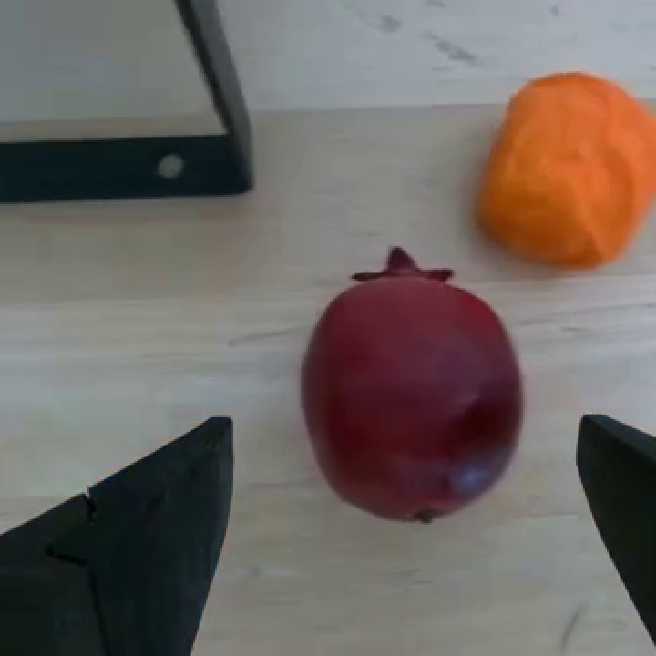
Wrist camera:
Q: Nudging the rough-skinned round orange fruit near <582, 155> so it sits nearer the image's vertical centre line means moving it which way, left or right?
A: left
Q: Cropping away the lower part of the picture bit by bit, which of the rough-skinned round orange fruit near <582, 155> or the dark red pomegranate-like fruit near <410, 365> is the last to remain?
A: the rough-skinned round orange fruit
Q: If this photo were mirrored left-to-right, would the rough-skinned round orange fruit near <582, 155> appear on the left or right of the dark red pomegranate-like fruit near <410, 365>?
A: left
